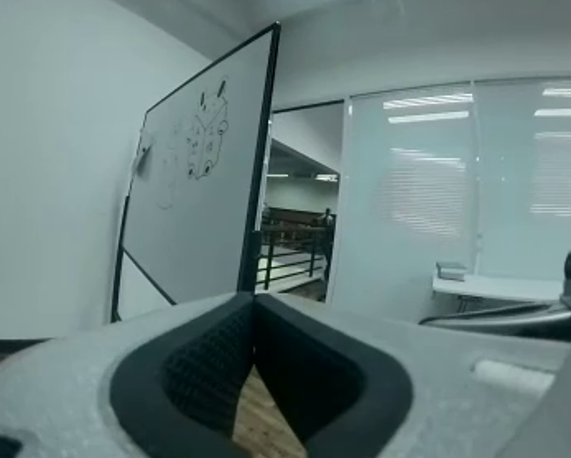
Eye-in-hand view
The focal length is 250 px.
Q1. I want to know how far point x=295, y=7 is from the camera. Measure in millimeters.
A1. About 2134 mm

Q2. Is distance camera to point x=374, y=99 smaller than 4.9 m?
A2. Yes

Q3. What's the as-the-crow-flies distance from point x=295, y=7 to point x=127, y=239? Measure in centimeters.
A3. About 292.1 cm

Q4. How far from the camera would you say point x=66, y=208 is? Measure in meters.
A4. About 1.232 m

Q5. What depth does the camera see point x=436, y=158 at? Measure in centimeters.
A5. About 188.1 cm

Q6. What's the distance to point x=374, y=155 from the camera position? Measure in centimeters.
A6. About 213.5 cm

